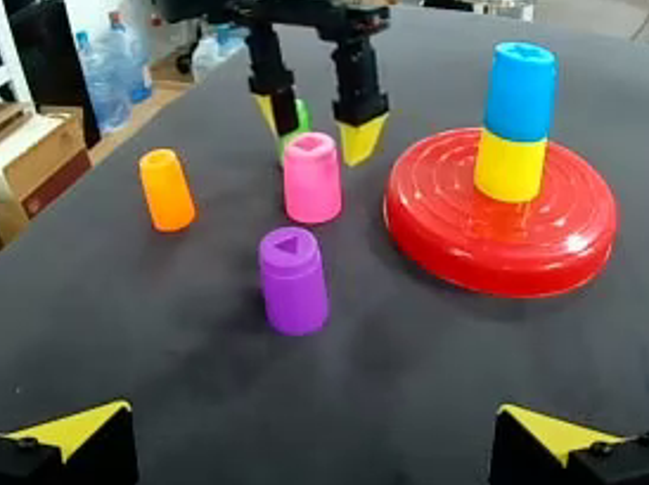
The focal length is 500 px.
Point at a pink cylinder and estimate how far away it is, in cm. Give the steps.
Location: (309, 178)
Endpoints: (309, 133), (314, 222)
Size in pixels = sqrt((314 - 309)^2 + (222 - 133)^2) = 89 px
Physical size ≈ 6.4 cm
Distance = focal length * physical size / size in pixels = 500 * 6.4 / 89 = 36.0 cm
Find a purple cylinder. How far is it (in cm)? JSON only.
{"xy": [294, 282], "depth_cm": 26.1}
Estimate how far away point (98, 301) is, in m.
0.311
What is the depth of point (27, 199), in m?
1.266
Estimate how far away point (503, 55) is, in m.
0.281
